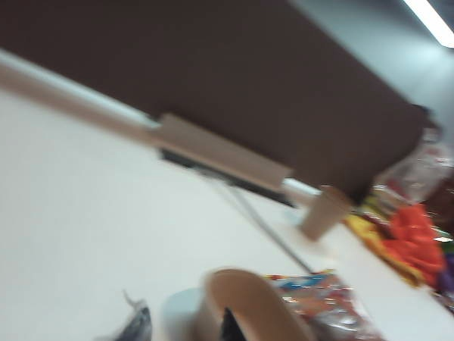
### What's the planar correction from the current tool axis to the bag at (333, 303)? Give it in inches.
right 5.2 inches, down 8.4 inches

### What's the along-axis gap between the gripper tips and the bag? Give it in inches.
7.8 inches

